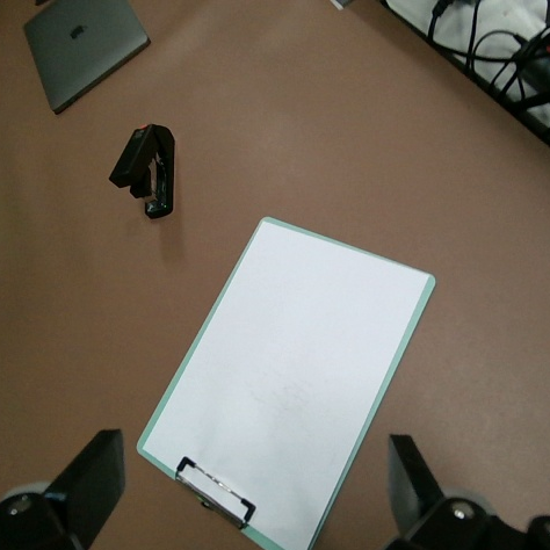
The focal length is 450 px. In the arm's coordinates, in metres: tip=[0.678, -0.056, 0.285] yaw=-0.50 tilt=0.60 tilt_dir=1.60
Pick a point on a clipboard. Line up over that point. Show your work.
Clipboard: pixel (287, 377)
Going straight down, the gripper lands at: (380, 455)
Error right in the picture ≈ -0.090 m
Error up in the picture ≈ 0.079 m
Picture right, in the arm's axes = (cos(yaw), sin(yaw)) = (cos(-0.50), sin(-0.50)) = (0.878, -0.479)
Picture up, in the arm's axes = (-sin(yaw), cos(yaw)) = (0.479, 0.878)
Move = error right * picture right + error up * picture up = -0.090 * (0.878, -0.479) + 0.079 * (0.479, 0.878) = (-0.041, 0.112) m
Target = tip + move = (0.678, -0.056) + (-0.041, 0.112) = (0.637, 0.056) m
Length of the move = sqrt((-0.041)^2 + 0.112^2) = 0.119 m
Already lined up (within 0.02 m)? 0.119 >= 0.02, so no
